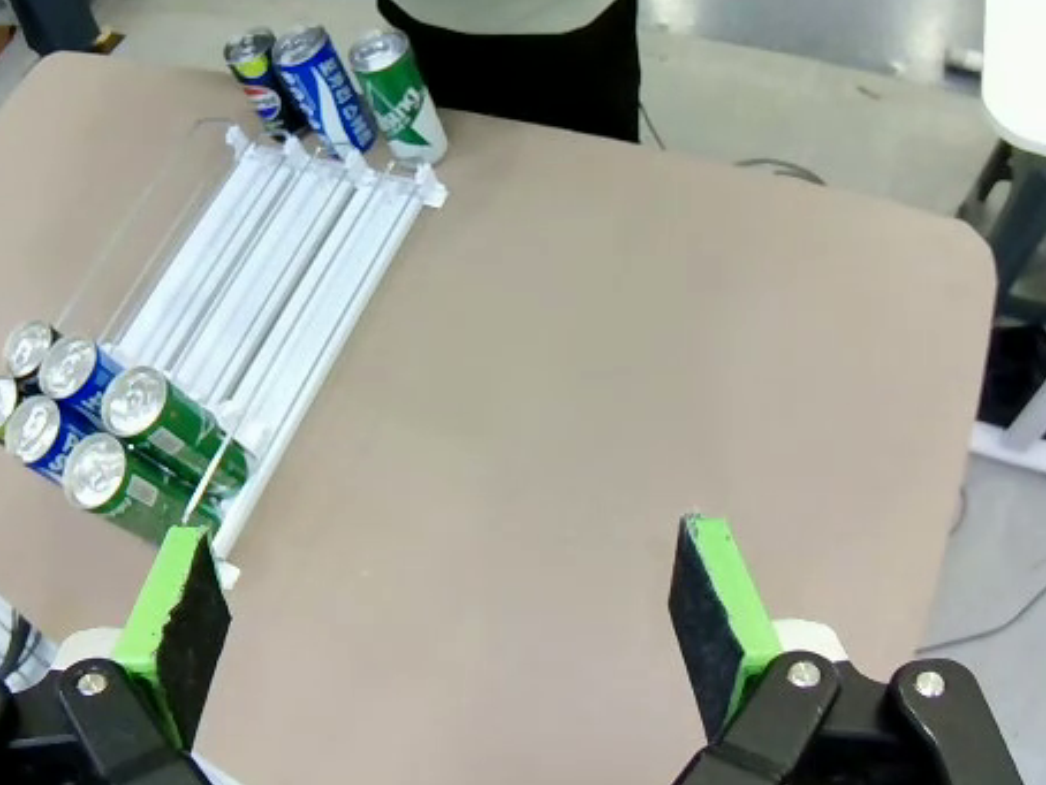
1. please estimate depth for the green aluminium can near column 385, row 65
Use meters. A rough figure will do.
The green aluminium can near column 385, row 65 sits 0.65 m from the camera.
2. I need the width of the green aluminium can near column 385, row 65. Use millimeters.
The green aluminium can near column 385, row 65 is approximately 49 mm in width.
